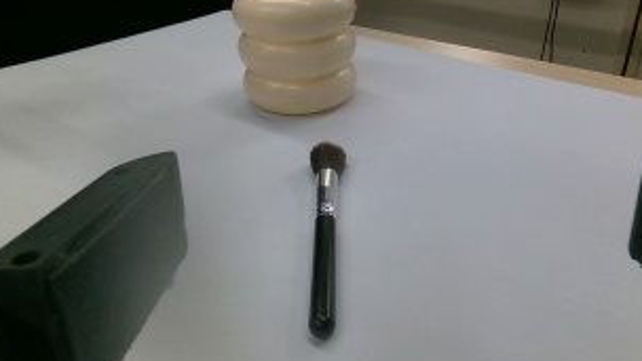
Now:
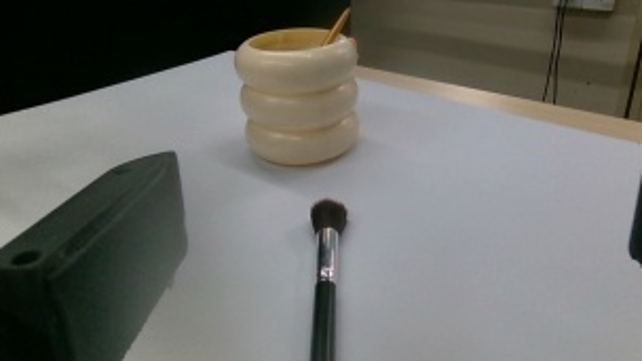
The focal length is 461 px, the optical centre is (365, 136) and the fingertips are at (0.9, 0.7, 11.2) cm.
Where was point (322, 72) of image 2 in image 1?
[319, 20]
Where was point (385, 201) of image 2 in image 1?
[383, 147]
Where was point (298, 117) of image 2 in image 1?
[296, 65]
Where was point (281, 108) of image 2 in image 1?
[280, 56]
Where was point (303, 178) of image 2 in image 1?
[301, 126]
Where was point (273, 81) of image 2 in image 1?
[271, 28]
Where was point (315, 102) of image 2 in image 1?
[313, 50]
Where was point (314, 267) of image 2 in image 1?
[314, 204]
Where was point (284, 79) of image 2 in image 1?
[281, 26]
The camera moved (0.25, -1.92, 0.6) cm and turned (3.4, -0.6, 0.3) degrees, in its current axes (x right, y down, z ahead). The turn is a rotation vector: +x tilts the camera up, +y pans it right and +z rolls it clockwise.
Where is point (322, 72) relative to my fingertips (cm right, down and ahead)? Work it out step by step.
Match in image 1: (319, 20)
Lens distortion: small
Without the rotation = (319, 20) rotated by (-3.4, 0.6, -0.3) degrees = (324, 49)
Disparity in y = 49 - 72 = -23 px
Pixels from centre = 49 - 136 = -87 px
Depth = (focal length · move down - pixels from centre · move ahead) / disparity = (461 · (-1.92) - (-87) · 0.6) / (-23) = (-885.12 - (-52.2)) / (-23) = -832.92 / (-23) = 36.2 cm
Right of the camera = (x - centre x) · depth / focal length = (322 - 365) · 36.2 / 461 = -3.4 cm
Down from the camera = (y - centre y) · depth / focal length = (72 - 136) · 36.2 / 461 = -5.0 cm
From the fingertips = (right, down, depth) - fingertips = (-3.4, -5.0, 36.2) - (0.9, 0.7, 11.2) = (-4.3, -5.7, 25.0) cm
Between the fingers? no
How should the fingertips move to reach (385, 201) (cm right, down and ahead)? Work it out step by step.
Match in image 1: (383, 147)
Lens distortion: small
Without the rotation = (383, 147) rotated by (-3.4, 0.6, -0.3) degrees = (388, 174)
Disparity in y = 174 - 201 = -27 px
Pixels from centre = 174 - 136 = 38 px
Depth = (focal length · move down - pixels from centre · move ahead) / disparity = (461 · (-1.92) - 38 · 0.6) / (-27) = (-885.12 - 22.8) / (-27) = -907.92 / (-27) = 33.6 cm
Right of the camera = (x - centre x) · depth / focal length = (385 - 365) · 33.6 / 461 = 1.5 cm
Down from the camera = (y - centre y) · depth / focal length = (201 - 136) · 33.6 / 461 = 4.7 cm
From the fingertips = (right, down, depth) - fingertips = (1.5, 4.7, 33.6) - (0.9, 0.7, 11.2) = (0.6, 4.0, 22.4) cm
Between the fingers? no
